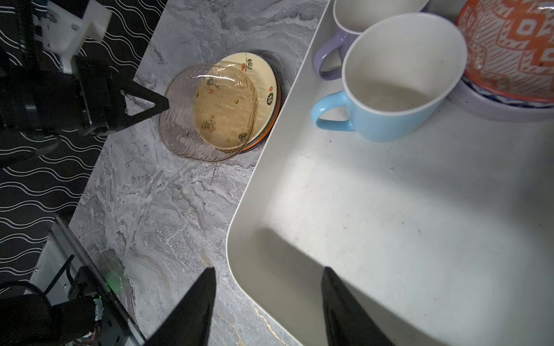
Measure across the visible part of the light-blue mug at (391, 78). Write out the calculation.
Physical size ~ 8.2 cm
Endpoints: (347, 51), (437, 107)
Size in pixels = sqrt((437 - 347)**2 + (107 - 51)**2) = 106 px
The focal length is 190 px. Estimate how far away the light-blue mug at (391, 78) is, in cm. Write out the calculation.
Distance from the camera = focal length * physical size / size in pixels = 190 * 8.2 / 106 = 14.7 cm
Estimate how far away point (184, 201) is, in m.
0.357
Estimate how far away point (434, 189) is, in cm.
21.0
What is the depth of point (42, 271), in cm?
50.3
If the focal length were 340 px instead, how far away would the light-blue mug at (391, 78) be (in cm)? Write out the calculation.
Distance from the camera = focal length * physical size / size in pixels = 340 * 8.2 / 106 = 26.3 cm
